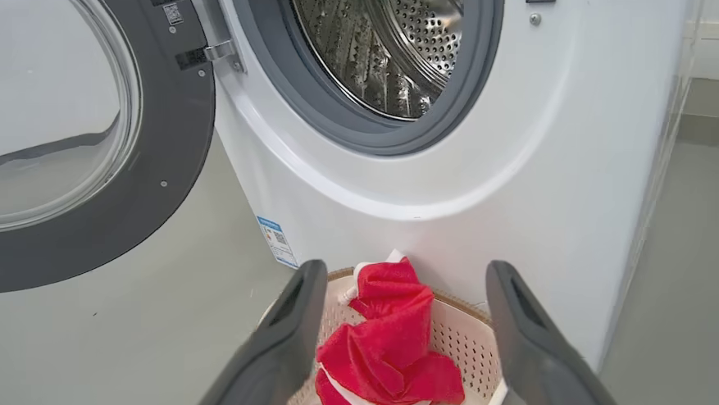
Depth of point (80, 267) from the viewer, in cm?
52.8 cm.
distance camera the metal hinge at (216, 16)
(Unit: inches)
20.4 in.
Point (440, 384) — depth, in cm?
44.9 cm.
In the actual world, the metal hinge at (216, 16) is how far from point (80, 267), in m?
0.359 m.
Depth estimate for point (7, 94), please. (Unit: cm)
41.7 cm.
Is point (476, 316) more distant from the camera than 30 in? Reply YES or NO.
NO.
